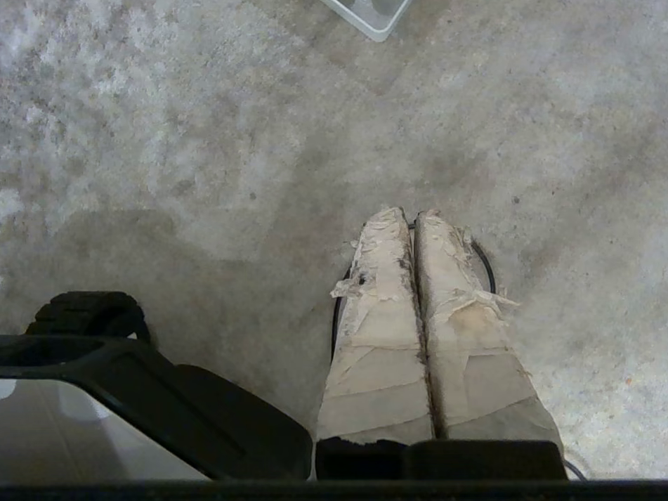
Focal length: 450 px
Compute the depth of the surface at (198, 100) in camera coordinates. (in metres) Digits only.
0.523

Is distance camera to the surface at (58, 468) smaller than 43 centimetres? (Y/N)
Y

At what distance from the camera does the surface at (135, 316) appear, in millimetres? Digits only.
545

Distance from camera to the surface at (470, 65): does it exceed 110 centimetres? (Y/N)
N

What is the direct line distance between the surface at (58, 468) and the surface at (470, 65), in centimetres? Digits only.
51.2

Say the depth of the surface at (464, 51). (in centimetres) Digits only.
48.0

